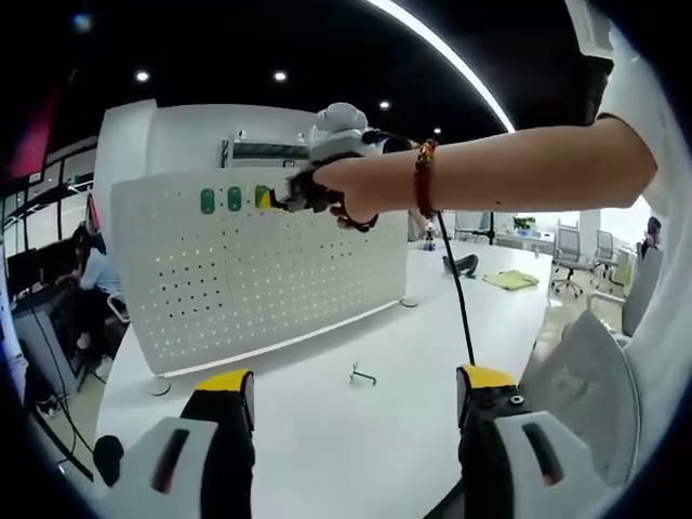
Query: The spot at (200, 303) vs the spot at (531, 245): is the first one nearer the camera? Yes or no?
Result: yes
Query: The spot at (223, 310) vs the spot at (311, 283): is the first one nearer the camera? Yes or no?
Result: yes
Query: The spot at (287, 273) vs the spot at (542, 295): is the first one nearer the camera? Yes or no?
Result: yes
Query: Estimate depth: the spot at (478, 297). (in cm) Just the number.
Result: 68.6
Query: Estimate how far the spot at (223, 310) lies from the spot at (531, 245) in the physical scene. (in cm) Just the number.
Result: 359.5
